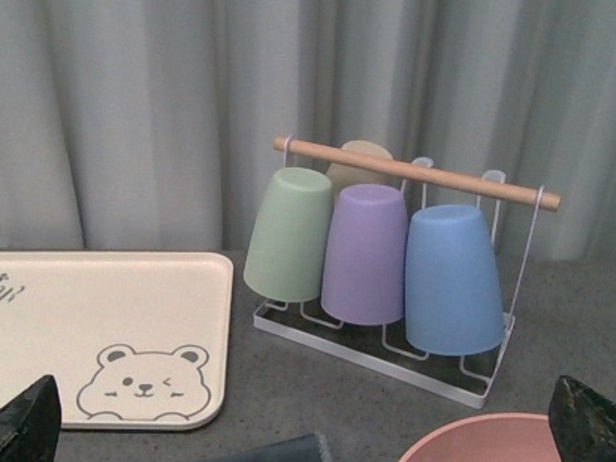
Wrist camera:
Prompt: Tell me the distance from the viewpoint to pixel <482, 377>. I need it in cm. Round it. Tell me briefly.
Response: That's 53 centimetres.

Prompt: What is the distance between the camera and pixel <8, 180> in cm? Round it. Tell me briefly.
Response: Maybe 66 centimetres.

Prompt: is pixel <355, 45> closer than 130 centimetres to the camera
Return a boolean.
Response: True

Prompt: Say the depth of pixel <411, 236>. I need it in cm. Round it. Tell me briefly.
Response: 49 centimetres, roughly.

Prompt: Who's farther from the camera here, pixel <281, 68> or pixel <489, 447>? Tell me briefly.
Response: Pixel <281, 68>, by depth.

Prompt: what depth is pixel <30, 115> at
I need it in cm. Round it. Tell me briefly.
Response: 63 centimetres.

